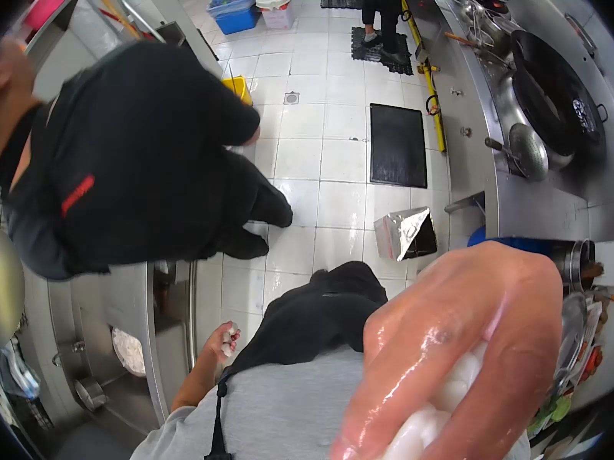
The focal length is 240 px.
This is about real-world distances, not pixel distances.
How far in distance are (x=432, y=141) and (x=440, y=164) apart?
173mm

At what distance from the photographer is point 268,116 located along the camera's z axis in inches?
60.30

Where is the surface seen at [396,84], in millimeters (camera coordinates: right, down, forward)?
(676, -1082, 1427)

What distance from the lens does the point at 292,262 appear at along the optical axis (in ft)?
4.671

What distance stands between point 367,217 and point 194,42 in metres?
1.586

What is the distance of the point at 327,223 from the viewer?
4.703 feet

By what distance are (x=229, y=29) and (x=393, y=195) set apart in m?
2.003

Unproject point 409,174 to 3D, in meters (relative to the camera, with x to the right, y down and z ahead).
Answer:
(0.670, -0.357, 1.406)

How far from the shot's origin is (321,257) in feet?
4.562

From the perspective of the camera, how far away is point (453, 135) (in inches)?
36.82

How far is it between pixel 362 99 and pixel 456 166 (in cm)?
87.6

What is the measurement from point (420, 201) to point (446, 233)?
0.936ft

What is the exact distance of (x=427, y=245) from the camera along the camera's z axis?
1047mm

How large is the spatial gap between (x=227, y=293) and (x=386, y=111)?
1.653 metres

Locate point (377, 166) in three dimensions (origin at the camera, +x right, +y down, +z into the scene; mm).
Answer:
(451, -404, 1428)

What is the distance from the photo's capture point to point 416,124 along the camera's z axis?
1405mm

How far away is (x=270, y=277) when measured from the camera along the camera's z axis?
143.9 cm

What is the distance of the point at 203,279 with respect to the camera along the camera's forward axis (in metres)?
1.449
